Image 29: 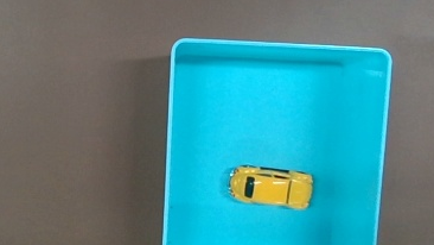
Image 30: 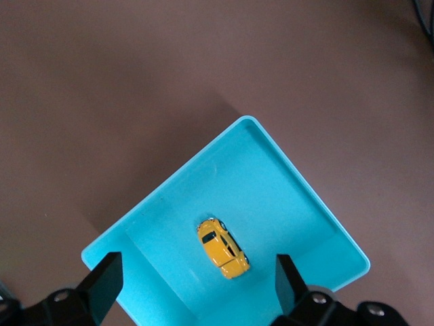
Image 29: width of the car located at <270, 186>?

around 0.045 m

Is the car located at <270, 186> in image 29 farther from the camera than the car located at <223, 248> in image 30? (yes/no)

yes

